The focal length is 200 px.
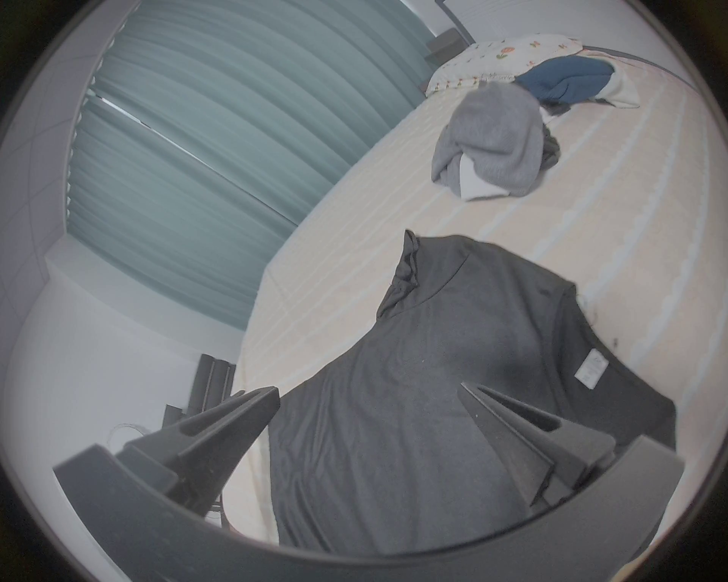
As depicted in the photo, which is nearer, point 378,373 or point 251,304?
point 378,373

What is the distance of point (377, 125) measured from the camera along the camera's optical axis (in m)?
1.054

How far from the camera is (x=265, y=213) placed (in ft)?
4.383

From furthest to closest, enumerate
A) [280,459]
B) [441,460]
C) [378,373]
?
[280,459] > [378,373] > [441,460]

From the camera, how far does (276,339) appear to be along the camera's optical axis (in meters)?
0.590

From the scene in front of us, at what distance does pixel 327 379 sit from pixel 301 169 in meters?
1.353

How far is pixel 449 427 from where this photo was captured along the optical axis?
0.167 metres

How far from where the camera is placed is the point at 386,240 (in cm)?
40.4

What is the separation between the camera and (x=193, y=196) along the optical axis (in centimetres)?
110.1

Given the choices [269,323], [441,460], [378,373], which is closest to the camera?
[441,460]

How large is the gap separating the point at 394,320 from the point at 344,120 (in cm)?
135.3

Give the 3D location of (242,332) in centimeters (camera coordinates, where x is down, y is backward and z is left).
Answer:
(54.3, -231.0, 159.4)

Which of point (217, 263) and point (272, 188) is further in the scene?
point (217, 263)

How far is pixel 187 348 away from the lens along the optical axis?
1.663m

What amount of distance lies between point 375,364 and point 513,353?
0.176 meters

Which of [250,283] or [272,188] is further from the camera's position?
[250,283]

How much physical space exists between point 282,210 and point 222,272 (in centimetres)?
91.2

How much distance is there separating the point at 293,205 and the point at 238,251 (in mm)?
664

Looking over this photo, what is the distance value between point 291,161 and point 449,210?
1.266 m

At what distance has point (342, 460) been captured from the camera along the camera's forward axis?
0.742 feet

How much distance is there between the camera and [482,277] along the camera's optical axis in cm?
21.1

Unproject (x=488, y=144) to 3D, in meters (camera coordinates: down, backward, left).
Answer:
(-0.207, -0.207, -0.176)

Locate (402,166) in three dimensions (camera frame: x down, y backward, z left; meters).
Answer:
(-0.381, -0.532, -0.118)
